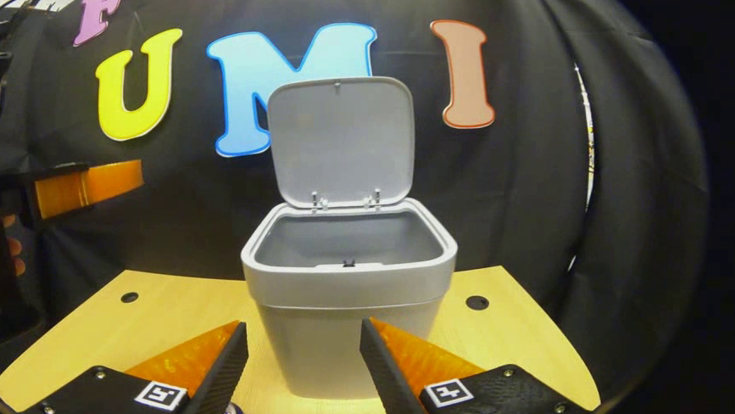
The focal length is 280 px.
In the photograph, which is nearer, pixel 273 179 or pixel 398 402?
pixel 398 402

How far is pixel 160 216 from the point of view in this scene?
0.52 metres

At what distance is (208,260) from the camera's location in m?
0.58

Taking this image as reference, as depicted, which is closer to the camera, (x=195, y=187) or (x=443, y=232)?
(x=443, y=232)

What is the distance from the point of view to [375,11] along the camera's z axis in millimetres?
453

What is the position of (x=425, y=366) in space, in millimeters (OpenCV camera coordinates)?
(29, 73, 93)

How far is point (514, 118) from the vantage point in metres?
0.58

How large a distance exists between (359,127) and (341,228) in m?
0.17

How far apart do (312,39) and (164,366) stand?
59.9 cm

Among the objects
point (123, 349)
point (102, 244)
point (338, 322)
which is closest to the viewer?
point (338, 322)

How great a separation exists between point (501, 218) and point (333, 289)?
1.977 feet

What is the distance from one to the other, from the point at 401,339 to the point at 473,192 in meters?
0.58

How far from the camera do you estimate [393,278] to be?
0.706ft

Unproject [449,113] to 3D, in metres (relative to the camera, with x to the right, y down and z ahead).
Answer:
(0.193, -0.230, 0.554)

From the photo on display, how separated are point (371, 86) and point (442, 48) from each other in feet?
1.11

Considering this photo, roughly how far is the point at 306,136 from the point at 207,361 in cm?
31.8

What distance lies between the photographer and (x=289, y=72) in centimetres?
45.1

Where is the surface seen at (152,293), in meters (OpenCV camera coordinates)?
(-0.532, 0.257, 0.495)

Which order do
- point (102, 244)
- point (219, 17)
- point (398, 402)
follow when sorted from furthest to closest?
point (102, 244) > point (219, 17) > point (398, 402)

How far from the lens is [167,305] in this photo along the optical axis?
46.4 centimetres

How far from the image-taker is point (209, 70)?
1.405 ft

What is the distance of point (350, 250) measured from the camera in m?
0.43

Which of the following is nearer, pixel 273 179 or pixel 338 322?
pixel 338 322
